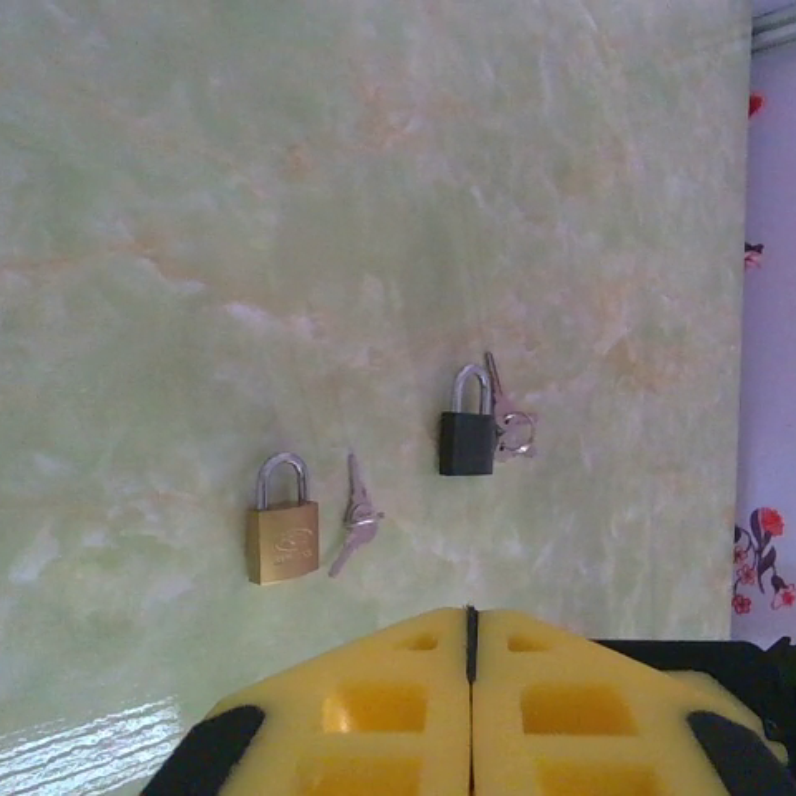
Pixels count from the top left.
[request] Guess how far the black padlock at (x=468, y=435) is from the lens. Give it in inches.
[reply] About 12 in from the camera.
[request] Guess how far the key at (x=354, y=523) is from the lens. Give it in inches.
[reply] About 10 in from the camera.
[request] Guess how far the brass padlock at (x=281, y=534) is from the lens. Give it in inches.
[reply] About 9 in from the camera.
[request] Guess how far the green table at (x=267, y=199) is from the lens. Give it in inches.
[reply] About 9 in from the camera.
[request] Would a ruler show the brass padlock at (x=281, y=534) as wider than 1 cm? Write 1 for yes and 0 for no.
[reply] 1
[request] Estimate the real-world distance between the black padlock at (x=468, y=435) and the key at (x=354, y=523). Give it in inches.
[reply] approx 3 in
